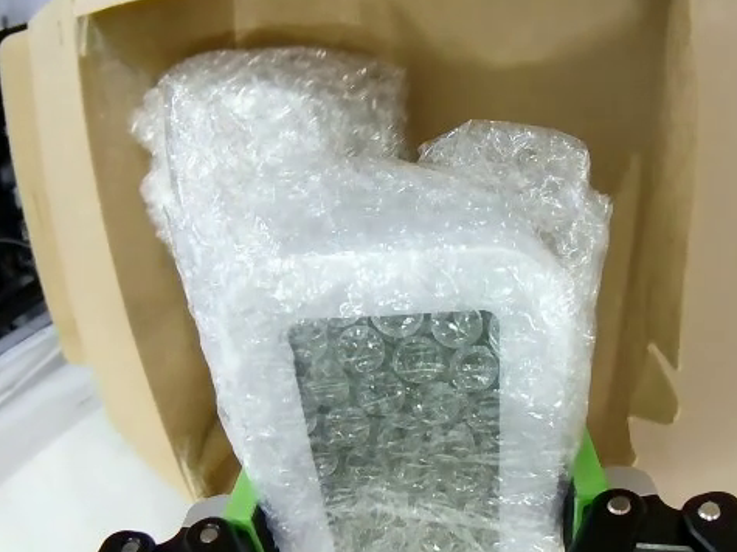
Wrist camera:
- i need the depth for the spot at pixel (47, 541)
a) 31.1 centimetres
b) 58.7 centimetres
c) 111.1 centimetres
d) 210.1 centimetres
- c
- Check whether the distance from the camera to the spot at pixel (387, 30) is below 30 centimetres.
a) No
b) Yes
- b
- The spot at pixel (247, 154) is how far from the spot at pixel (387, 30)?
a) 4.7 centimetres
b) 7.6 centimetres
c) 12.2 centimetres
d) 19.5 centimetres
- b
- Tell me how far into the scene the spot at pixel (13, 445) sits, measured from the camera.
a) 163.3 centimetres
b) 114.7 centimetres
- b
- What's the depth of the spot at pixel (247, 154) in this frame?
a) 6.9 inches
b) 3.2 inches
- a
